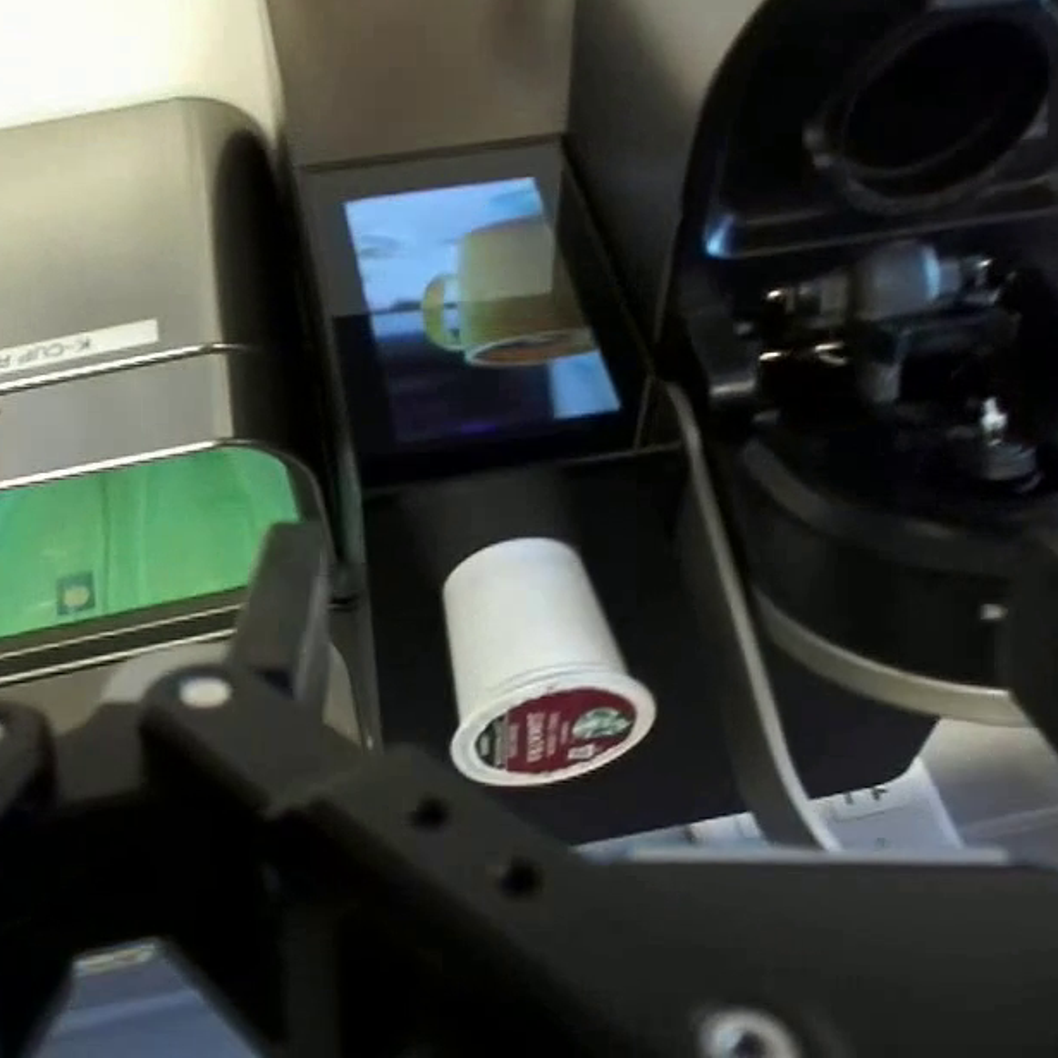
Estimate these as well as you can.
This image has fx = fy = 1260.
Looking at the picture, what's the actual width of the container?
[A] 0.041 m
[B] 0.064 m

A

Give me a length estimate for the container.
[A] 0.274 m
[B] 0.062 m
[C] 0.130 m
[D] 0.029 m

B

